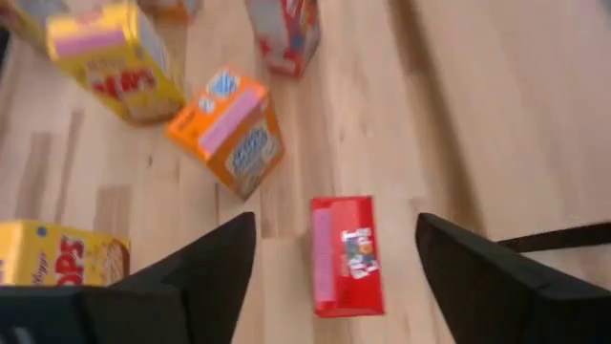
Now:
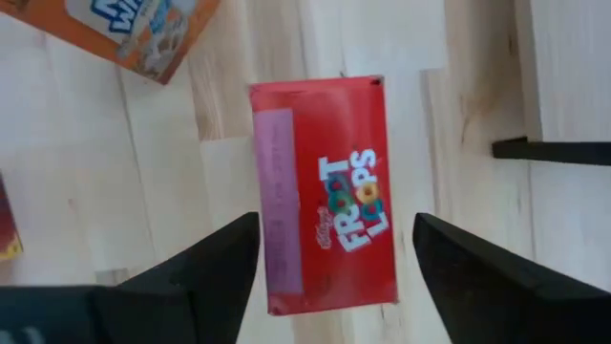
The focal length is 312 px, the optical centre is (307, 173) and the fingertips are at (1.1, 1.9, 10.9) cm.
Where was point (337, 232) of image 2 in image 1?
[351, 268]
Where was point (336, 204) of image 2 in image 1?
[350, 253]
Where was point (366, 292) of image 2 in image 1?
[367, 305]
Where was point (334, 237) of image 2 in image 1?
[350, 270]
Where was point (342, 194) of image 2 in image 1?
[353, 248]
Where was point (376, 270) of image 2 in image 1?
[372, 292]
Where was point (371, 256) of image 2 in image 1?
[369, 283]
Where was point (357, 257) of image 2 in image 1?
[361, 282]
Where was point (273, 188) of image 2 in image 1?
[319, 245]
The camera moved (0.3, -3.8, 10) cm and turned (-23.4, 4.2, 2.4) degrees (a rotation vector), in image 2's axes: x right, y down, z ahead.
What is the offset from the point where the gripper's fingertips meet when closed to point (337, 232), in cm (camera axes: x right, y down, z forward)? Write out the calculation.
Match in image 1: (351, 268)
Lens distortion: small
Corrected for the turn = (351, 268) rotated by (23.4, -4.2, -2.4) degrees = (328, 136)
Shift in y = 136 − 232 = -96 px
Pixels from centre = 136 − 173 = -37 px
Depth = (focal length × move down − pixels from centre × move ahead) / shift = (312 × (-3.8) − (-37) × 10) / (-96) = (-1185.6 − (-370)) / (-96) = -815.6 / (-96) = 8.5 cm
Right of the camera = (x − centre x) × depth / focal length = (337 − 307) × 8.5 / 312 = 0.8 cm
Down from the camera = (y − centre y) × depth / focal length = (232 − 173) × 8.5 / 312 = 1.6 cm
Offset = (right, down, depth) − fingertips = (0.8, 1.6, 8.5) − (1.1, 1.9, 10.9) = (-0.3, -0.3, -2.4) cm
Between the fingers? maybe
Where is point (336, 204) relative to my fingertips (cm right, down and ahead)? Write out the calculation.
Match in image 1: (350, 253)
Lens distortion: small
Corrected for the turn = (350, 253) rotated by (23.4, -4.2, -2.4) degrees = (327, 122)
Shift in y = 122 − 204 = -82 px
Pixels from centre = 122 − 173 = -51 px
Depth = (focal length × move down − pixels from centre × move ahead) / shift = (312 × (-3.8) − (-51) × 10) / (-82) = (-1185.6 − (-510)) / (-82) = -675.6 / (-82) = 8.2 cm
Right of the camera = (x − centre x) × depth / focal length = (336 − 307) × 8.2 / 312 = 0.8 cm
Down from the camera = (y − centre y) × depth / focal length = (204 − 173) × 8.2 / 312 = 0.8 cm
Offset = (right, down, depth) − fingertips = (0.8, 0.8, 8.2) − (1.1, 1.9, 10.9) = (-0.3, -1.1, -2.7) cm
Between the fingers? no
